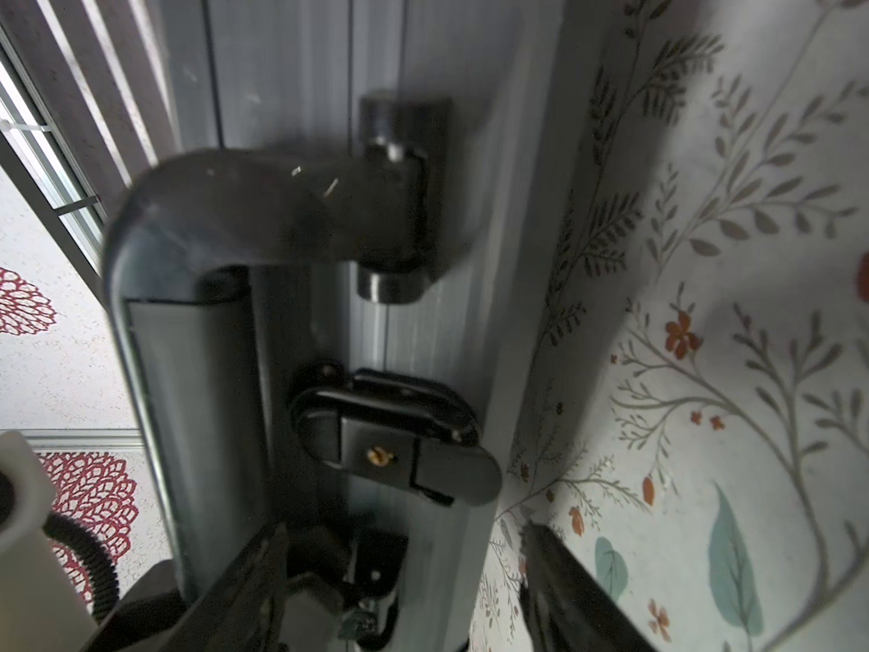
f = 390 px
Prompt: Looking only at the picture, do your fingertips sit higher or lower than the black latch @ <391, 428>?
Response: lower

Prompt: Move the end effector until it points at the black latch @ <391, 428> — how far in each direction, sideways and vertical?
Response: left: 0.004 meters and up: 0.022 meters

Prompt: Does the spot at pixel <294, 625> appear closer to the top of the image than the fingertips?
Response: no

